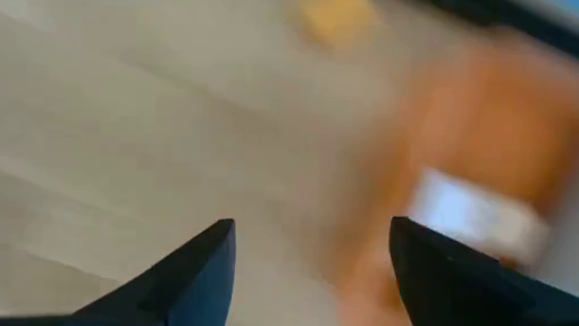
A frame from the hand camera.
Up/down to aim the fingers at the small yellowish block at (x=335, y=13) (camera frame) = up
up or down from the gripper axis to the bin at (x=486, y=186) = down
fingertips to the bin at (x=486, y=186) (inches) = 7.3
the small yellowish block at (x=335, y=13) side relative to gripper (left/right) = right
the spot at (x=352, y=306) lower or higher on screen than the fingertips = lower
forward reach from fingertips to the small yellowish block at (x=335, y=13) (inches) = 5.5
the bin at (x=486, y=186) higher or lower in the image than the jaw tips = higher
